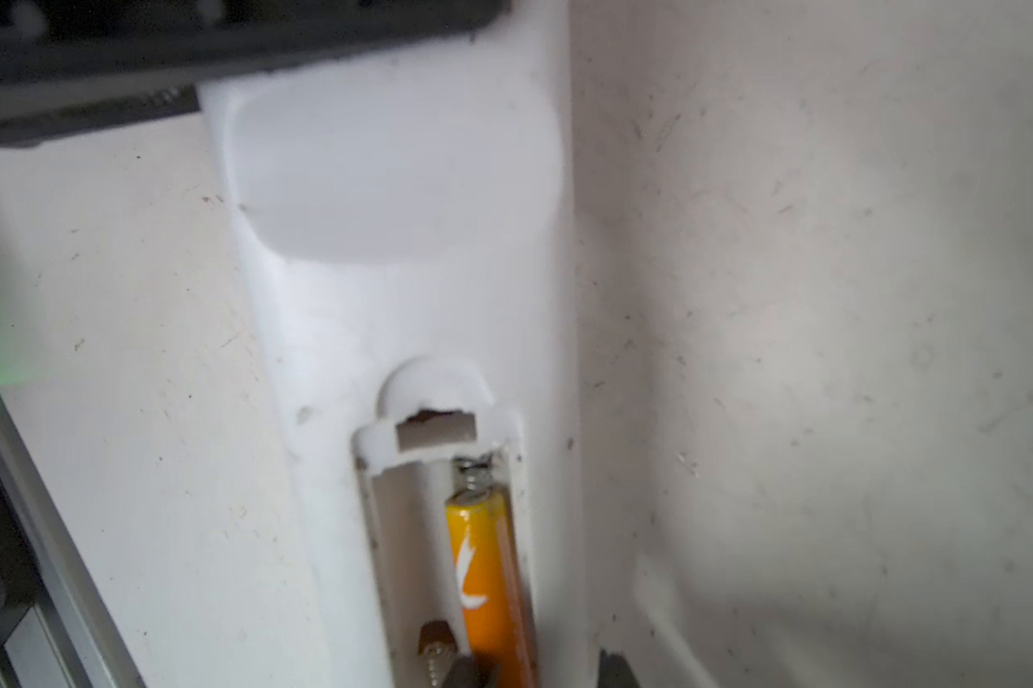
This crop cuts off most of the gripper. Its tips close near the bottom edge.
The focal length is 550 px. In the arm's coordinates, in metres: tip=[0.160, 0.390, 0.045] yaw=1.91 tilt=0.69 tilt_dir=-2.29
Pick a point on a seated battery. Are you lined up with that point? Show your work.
Seated battery: pixel (489, 592)
Where the gripper would land, going straight down: (534, 682)
Offset right in the picture ≈ -0.003 m
Offset up in the picture ≈ 0.016 m
Picture right, in the arm's axes = (cos(yaw), sin(yaw)) = (cos(1.91), sin(1.91)) = (-0.333, 0.943)
Picture up, in the arm's axes = (-sin(yaw), cos(yaw)) = (-0.943, -0.333)
Move = offset right * picture right + offset up * picture up = -0.003 * (-0.333, 0.943) + 0.016 * (-0.943, -0.333) = (-0.014, -0.008) m
Goal = tip + move = (0.160, 0.390) + (-0.014, -0.008) = (0.146, 0.382) m
Distance to move = sqrt((-0.014)^2 + (-0.008)^2) = 0.016 m
Lined up (within 0.02 m)? 0.016 < 0.02, so yes
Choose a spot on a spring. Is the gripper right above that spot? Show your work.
Spring: pixel (472, 472)
Where the gripper would land, going straight down: (534, 682)
Offset right in the picture ≈ -0.005 m
Offset up in the picture ≈ 0.034 m
Picture right, in the arm's axes = (cos(yaw), sin(yaw)) = (cos(1.91), sin(1.91)) = (-0.333, 0.943)
Picture up, in the arm's axes = (-sin(yaw), cos(yaw)) = (-0.943, -0.333)
Move = offset right * picture right + offset up * picture up = -0.005 * (-0.333, 0.943) + 0.034 * (-0.943, -0.333) = (-0.030, -0.016) m
Goal = tip + move = (0.160, 0.390) + (-0.030, -0.016) = (0.130, 0.374) m
Distance to move = sqrt((-0.030)^2 + (-0.016)^2) = 0.034 m
Lined up (within 0.02 m)? 0.034 >= 0.02, so no
